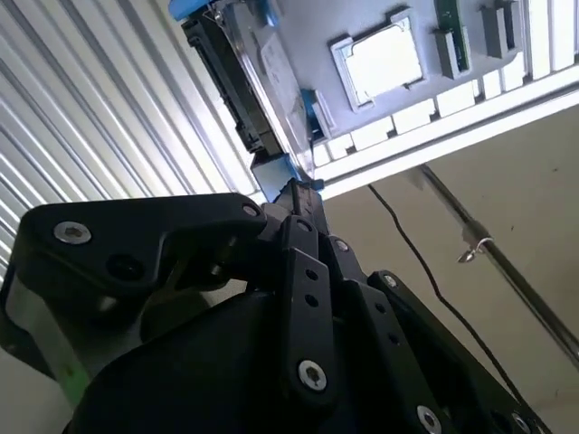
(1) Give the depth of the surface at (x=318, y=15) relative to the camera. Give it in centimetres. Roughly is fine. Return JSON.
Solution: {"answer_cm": 27}
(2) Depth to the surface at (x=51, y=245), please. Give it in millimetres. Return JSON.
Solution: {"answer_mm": 66}
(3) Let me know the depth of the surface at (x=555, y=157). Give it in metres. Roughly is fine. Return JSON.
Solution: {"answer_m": 1.17}
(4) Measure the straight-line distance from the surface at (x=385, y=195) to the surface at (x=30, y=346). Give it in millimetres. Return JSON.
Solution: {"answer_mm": 1254}
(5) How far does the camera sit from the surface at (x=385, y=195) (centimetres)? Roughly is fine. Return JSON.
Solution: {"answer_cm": 126}
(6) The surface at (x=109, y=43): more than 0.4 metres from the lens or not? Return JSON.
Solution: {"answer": false}
